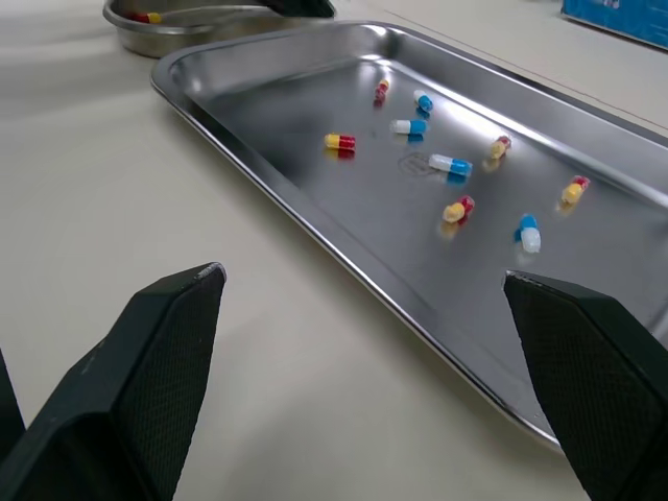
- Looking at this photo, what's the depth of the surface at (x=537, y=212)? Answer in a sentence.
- The surface at (x=537, y=212) appears at a camera distance of 20.8 cm.
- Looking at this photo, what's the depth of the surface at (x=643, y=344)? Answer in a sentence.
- The surface at (x=643, y=344) appears at a camera distance of 6.5 cm.
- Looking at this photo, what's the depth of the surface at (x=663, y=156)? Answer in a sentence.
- The surface at (x=663, y=156) appears at a camera distance of 22.4 cm.
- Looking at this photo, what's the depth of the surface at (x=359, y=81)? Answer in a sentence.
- The surface at (x=359, y=81) appears at a camera distance of 30.2 cm.
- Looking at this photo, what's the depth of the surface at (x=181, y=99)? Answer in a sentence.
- The surface at (x=181, y=99) appears at a camera distance of 20.9 cm.
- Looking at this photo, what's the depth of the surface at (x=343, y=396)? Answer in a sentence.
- The surface at (x=343, y=396) appears at a camera distance of 12.7 cm.
